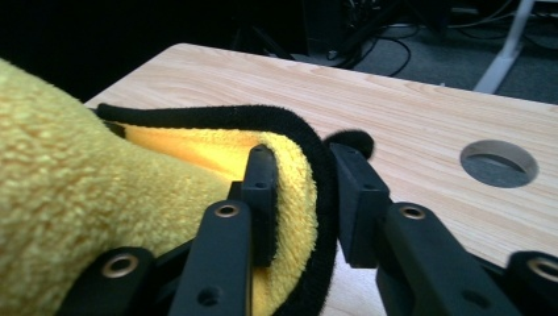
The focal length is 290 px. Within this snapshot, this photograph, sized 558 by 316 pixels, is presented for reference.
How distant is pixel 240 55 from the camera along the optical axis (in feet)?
1.49

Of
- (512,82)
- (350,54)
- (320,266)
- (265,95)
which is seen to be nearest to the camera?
(320,266)

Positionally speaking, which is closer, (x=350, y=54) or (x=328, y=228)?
(x=328, y=228)

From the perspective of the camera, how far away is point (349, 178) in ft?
0.26

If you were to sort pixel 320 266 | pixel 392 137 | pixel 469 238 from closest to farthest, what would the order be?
pixel 320 266
pixel 469 238
pixel 392 137

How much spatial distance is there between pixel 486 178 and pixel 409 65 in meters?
1.35

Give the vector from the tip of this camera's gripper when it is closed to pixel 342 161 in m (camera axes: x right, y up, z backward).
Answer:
(0.011, 0.005, 0.025)

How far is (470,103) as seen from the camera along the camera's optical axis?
0.27 meters

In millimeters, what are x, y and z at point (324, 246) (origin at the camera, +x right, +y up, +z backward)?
(13, -25, -81)

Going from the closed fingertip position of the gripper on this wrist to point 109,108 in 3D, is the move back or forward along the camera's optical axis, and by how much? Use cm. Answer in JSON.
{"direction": "forward", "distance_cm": 7.0}

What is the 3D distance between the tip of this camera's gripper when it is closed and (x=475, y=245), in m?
0.15

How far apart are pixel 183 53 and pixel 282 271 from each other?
51.9 cm

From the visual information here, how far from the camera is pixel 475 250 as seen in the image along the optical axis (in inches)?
7.18

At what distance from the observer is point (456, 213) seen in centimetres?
20.2

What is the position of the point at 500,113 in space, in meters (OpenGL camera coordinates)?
(0.199, 0.039, -0.254)

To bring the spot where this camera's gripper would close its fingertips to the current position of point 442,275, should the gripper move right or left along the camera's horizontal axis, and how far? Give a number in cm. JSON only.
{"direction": "right", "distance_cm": 1.9}

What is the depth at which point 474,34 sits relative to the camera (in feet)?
4.70

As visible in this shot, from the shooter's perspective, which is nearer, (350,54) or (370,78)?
(370,78)

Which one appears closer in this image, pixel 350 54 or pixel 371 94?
pixel 371 94

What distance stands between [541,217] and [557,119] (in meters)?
0.10

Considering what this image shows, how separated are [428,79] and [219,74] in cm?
116.9

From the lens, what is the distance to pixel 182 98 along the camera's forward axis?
0.41m

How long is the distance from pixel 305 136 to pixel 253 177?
2.3 centimetres

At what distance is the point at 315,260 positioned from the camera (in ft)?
0.26

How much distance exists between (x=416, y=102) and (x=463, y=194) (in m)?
0.11

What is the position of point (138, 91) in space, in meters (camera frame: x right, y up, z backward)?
(-0.223, 0.106, -0.455)

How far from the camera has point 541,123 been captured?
0.776 ft
